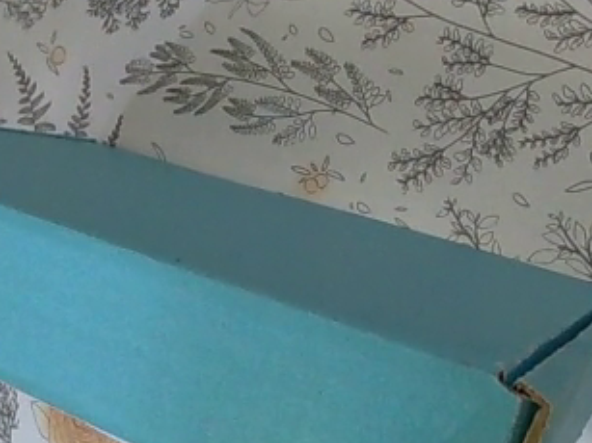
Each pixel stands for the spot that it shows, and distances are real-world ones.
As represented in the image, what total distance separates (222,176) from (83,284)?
0.152 metres

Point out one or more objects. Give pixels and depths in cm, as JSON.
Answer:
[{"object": "box", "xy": [186, 314], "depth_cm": 10.7}]

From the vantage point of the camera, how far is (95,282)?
11.5cm

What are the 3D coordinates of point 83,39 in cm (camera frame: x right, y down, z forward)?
(-8.3, -7.2, 30.4)

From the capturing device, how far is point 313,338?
9.6 cm

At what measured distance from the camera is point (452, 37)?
0.232 metres

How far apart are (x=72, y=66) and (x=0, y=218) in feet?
0.634

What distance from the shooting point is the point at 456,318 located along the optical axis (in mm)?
111

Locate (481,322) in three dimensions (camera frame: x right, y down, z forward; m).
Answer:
(0.028, 0.016, 0.114)

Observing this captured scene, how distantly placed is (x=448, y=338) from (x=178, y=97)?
0.200 m

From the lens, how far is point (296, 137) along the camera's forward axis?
25.4cm

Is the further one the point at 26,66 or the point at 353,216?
the point at 26,66

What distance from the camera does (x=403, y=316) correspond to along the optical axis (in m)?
0.105

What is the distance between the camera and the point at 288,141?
0.838 feet

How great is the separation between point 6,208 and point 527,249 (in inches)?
5.70

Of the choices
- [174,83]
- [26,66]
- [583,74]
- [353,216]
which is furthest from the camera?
[26,66]

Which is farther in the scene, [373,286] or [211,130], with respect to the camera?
[211,130]

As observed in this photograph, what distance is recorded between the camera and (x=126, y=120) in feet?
0.949
